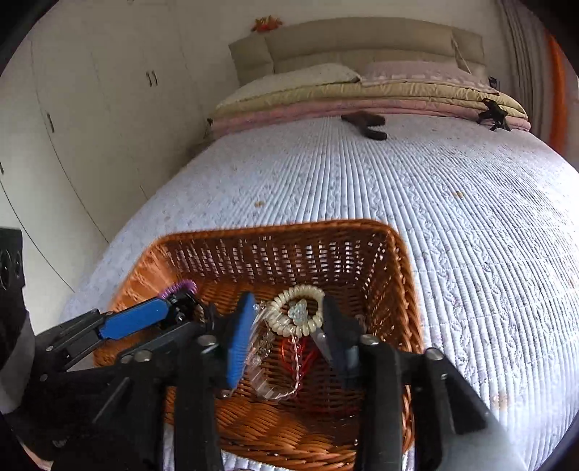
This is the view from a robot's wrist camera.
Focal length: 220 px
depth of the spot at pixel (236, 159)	24 inches
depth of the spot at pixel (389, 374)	2 inches
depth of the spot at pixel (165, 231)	16 inches
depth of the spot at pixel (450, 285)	7 inches
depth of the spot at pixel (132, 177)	43 inches
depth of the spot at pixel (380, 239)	7 inches
